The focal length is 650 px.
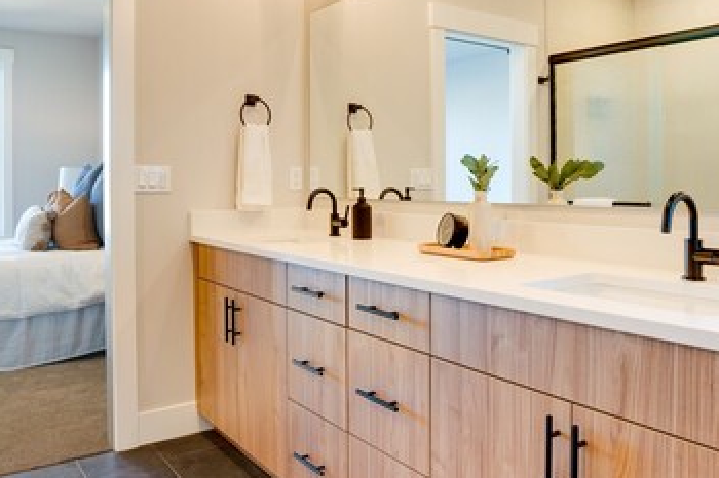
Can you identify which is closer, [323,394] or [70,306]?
[323,394]

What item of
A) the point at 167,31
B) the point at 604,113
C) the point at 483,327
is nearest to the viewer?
the point at 483,327

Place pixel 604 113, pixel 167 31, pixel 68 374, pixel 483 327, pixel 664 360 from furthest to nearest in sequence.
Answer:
pixel 68 374, pixel 167 31, pixel 604 113, pixel 483 327, pixel 664 360

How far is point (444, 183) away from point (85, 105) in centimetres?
478

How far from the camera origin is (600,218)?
1860 millimetres

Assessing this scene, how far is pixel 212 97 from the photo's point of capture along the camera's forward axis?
2829 millimetres

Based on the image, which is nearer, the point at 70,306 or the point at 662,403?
the point at 662,403

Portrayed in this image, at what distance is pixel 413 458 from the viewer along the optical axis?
5.41 ft

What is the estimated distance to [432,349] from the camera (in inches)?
61.6

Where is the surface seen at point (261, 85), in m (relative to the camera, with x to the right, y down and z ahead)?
(-0.46, -0.72, 2.96)

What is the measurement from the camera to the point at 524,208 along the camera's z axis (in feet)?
6.76

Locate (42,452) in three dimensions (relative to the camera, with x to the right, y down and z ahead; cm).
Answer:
(-129, 86, 271)

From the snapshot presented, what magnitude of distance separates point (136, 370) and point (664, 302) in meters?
2.08

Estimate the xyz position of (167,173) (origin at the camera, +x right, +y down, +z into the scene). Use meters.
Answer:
(-0.82, -0.29, 2.73)

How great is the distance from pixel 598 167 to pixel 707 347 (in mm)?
915

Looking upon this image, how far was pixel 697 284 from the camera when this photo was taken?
1.50m

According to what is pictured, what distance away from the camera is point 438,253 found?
6.73 feet

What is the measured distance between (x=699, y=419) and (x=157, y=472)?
204 cm

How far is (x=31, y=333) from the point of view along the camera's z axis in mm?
3841

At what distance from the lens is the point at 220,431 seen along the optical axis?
2711 millimetres

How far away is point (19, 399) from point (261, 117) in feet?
6.14

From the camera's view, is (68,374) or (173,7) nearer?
(173,7)

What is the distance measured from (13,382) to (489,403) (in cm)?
306
